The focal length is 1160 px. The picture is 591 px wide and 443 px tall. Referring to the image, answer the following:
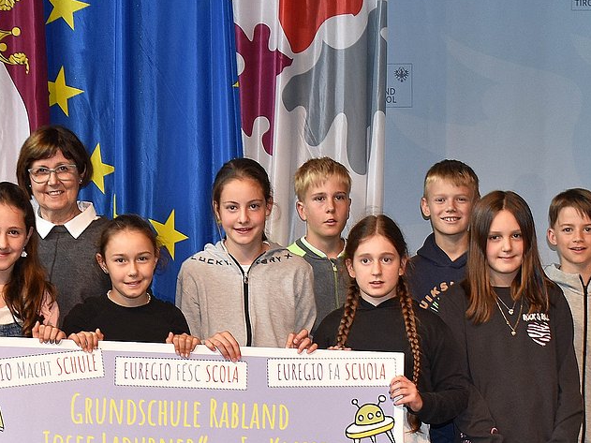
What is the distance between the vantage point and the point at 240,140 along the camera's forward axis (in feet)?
13.9

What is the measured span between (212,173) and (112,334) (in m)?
1.09

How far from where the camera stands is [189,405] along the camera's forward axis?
10.7ft

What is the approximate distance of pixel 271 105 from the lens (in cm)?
427

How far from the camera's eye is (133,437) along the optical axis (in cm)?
322

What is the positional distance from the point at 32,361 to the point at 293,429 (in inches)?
30.3

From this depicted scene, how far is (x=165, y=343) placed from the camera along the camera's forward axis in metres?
3.28

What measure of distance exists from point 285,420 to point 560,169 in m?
2.13

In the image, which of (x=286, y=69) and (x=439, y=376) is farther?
(x=286, y=69)

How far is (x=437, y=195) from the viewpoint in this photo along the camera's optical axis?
3935 mm

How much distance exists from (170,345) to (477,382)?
953mm

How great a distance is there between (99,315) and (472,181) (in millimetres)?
1367

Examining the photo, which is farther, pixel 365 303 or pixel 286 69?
pixel 286 69

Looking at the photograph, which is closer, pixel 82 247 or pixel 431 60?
pixel 82 247

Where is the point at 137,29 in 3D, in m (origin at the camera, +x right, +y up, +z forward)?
(-0.58, 0.70, 4.26)

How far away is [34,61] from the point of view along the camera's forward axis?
13.5ft

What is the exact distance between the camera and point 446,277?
3.87 metres

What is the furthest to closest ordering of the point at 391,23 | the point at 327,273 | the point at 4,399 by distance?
1. the point at 391,23
2. the point at 327,273
3. the point at 4,399

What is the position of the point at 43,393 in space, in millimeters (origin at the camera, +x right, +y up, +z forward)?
(-710, -484, 3189)

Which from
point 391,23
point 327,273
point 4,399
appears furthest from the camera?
point 391,23

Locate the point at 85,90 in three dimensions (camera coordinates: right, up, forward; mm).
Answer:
(-766, 476, 4210)

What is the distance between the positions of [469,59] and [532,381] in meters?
1.81

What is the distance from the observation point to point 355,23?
14.1ft
